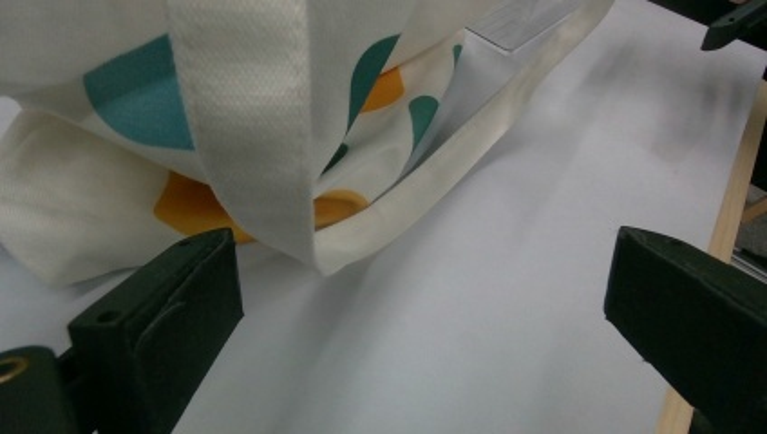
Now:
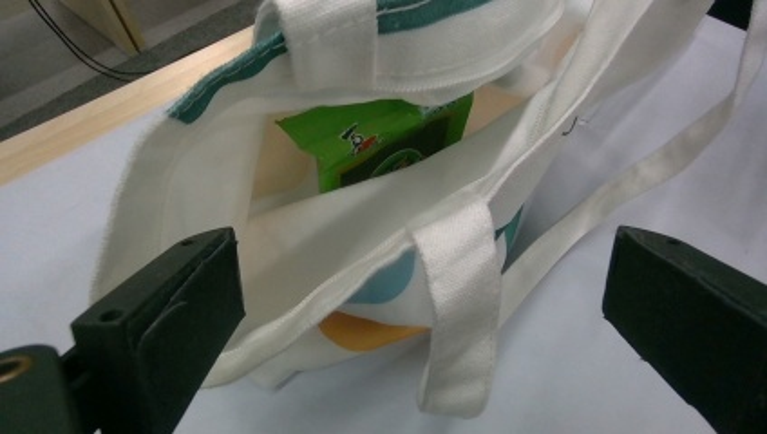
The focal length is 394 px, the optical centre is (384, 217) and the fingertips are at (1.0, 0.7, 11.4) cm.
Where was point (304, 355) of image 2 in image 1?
[118, 234]
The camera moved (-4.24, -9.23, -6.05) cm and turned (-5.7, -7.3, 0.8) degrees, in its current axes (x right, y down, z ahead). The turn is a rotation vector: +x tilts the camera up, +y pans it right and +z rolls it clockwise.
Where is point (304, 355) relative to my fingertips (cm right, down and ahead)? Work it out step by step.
Match in image 1: (118, 234)
Lens distortion: small
Without the rotation = (118, 234) rotated by (5.7, 7.3, -0.8) degrees = (186, 198)
Shift in y = 198 - 355 = -157 px
Pixels from centre = 198 - 217 = -19 px
Depth = (focal length * move down - pixels from centre * move ahead) / shift = (394 * (-9.23) - (-19) * (-6.05)) / (-157) = (-3636.62 - 114.95) / (-157) = -3751.57 / (-157) = 23.9 cm
Right of the camera = (x - centre x) * depth / focal length = (304 - 384) * 23.9 / 394 = -4.9 cm
Down from the camera = (y - centre y) * depth / focal length = (355 - 217) * 23.9 / 394 = 8.4 cm
From the fingertips = (right, down, depth) - fingertips = (-4.9, 8.4, 23.9) - (1.0, 0.7, 11.4) = (-5.9, 7.7, 12.5) cm
Would closing now pinch that exact spot? no
